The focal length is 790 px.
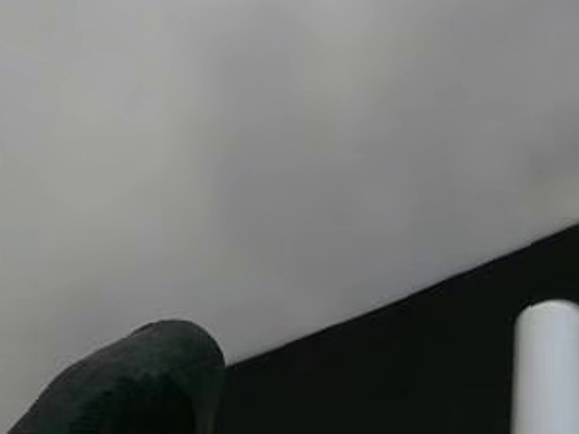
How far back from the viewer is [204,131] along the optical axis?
18.54 inches

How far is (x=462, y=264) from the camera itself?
0.48m

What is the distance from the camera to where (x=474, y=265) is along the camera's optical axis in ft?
1.57

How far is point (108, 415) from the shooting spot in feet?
0.25

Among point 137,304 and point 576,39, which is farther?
point 137,304

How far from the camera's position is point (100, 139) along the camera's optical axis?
1.598 feet

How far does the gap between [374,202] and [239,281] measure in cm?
11.1

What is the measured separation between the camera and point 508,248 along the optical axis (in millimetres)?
468

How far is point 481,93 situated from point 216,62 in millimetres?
149

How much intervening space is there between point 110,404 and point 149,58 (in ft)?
1.30

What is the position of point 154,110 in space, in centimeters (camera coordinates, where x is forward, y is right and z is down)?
(47.0, -7.7, -6.2)

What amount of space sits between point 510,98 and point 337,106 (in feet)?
0.32

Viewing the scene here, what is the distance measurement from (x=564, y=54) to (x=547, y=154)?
0.06 m

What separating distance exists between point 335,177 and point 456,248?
88 millimetres

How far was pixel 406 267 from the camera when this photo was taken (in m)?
0.49

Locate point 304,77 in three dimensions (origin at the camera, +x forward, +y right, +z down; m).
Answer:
(0.441, 0.010, -0.078)

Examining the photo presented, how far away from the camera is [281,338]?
1.778 feet

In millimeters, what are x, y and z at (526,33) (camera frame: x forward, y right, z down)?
(400, 126, -98)

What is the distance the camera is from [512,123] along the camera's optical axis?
0.43 metres
